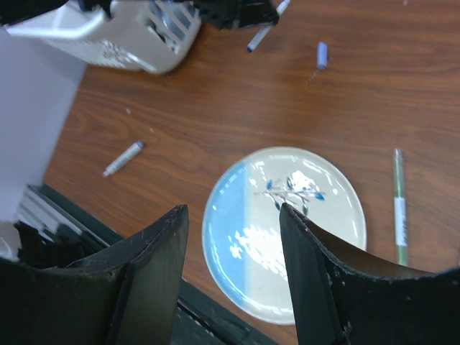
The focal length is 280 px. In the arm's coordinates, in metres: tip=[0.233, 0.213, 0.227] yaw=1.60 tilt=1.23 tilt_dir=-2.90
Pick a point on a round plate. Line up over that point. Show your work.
Round plate: pixel (241, 238)
Spot straight below the gripper: (328, 238)
Error right in the image ≈ -0.108 m
Error up in the image ≈ 0.004 m
Image right, in the arm's axes = (cos(yaw), sin(yaw)) = (cos(1.60), sin(1.60)) = (-0.029, 1.000)
Image up, in the arm's axes = (-sin(yaw), cos(yaw)) = (-1.000, -0.029)
Move = error right × image right + error up × image up = -0.108 × (-0.029, 1.000) + 0.004 × (-1.000, -0.029) = (-0.001, -0.108) m
Target = tip + move = (0.233, 0.213) + (-0.001, -0.108) = (0.232, 0.105) m
Distance to move = √((-0.001)² + (-0.108)²) = 0.108 m
Already lined up (within 0.02 m)? 0.108 ≥ 0.02, so no
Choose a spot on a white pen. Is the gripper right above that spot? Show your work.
White pen: pixel (136, 147)
Spot straight below the gripper: (328, 238)
Error right in the image ≈ -0.315 m
Error up in the image ≈ 0.170 m
Image right, in the arm's axes = (cos(yaw), sin(yaw)) = (cos(1.60), sin(1.60)) = (-0.029, 1.000)
Image up, in the arm's axes = (-sin(yaw), cos(yaw)) = (-1.000, -0.029)
Move = error right × image right + error up × image up = -0.315 × (-0.029, 1.000) + 0.170 × (-1.000, -0.029) = (-0.161, -0.320) m
Target = tip + move = (0.233, 0.213) + (-0.161, -0.320) = (0.072, -0.107) m
Distance to move = √((-0.161)² + (-0.320)²) = 0.358 m
Lined up (within 0.02 m)? 0.358 ≥ 0.02, so no
